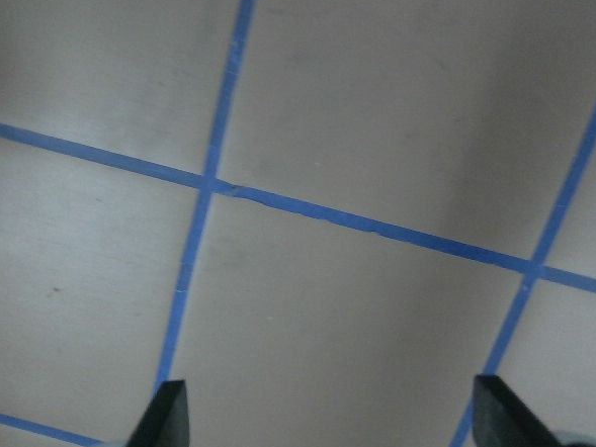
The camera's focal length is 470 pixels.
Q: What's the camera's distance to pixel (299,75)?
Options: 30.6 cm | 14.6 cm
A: 30.6 cm
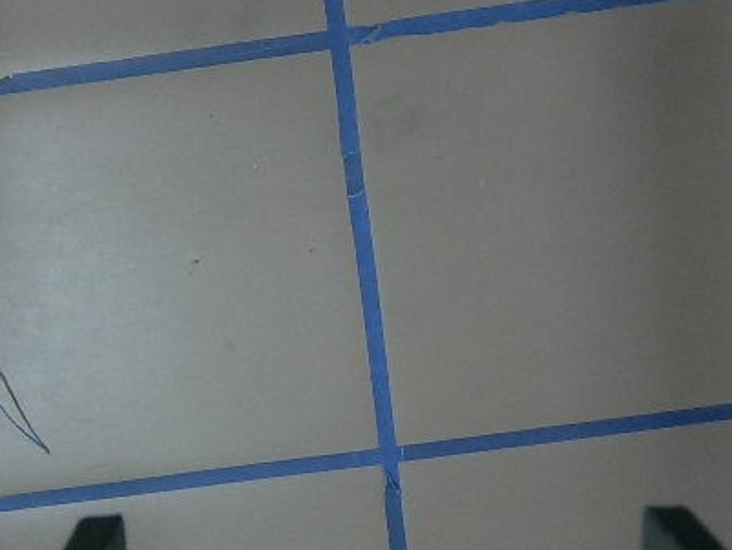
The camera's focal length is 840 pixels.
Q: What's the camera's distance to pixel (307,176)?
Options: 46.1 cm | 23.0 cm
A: 46.1 cm
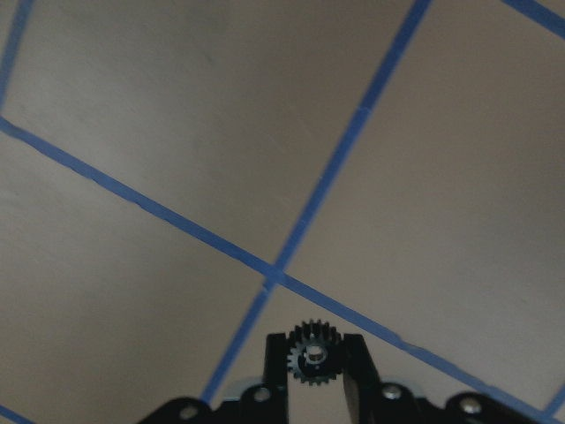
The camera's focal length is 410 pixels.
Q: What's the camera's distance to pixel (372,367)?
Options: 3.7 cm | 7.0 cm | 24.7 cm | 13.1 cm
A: 13.1 cm
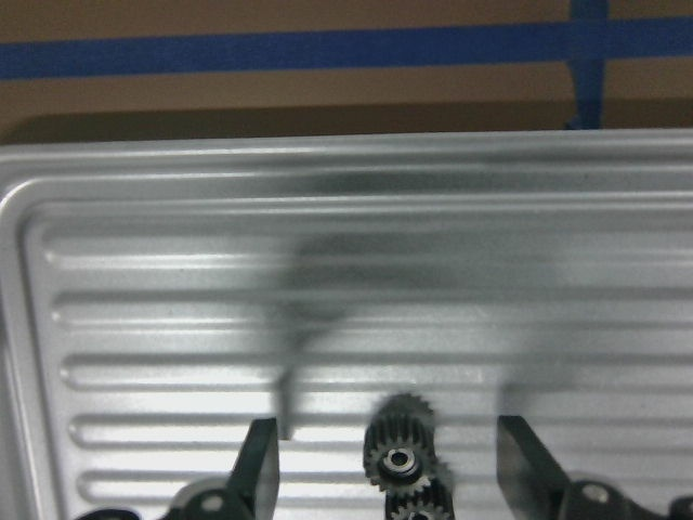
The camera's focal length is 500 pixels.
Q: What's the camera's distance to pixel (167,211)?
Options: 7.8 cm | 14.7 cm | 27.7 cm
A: 14.7 cm
